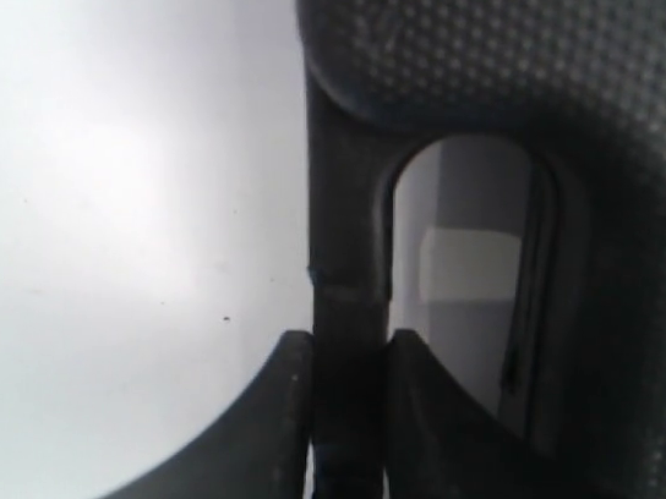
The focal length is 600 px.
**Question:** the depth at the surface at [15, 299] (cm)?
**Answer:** 15.2 centimeters

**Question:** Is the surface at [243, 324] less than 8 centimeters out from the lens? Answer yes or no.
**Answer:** No

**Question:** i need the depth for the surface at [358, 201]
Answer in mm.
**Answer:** 97 millimeters

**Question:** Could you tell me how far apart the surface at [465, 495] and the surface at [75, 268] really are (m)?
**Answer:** 0.115 meters

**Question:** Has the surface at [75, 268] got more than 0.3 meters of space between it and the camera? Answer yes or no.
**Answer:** No

